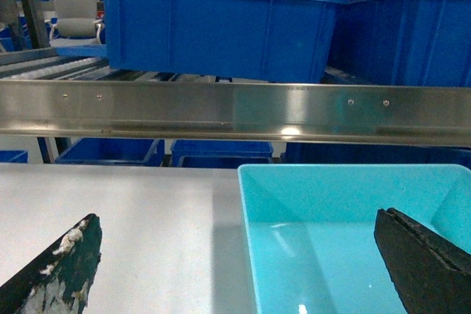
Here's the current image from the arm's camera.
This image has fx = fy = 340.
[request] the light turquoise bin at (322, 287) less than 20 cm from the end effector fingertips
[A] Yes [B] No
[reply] [B]
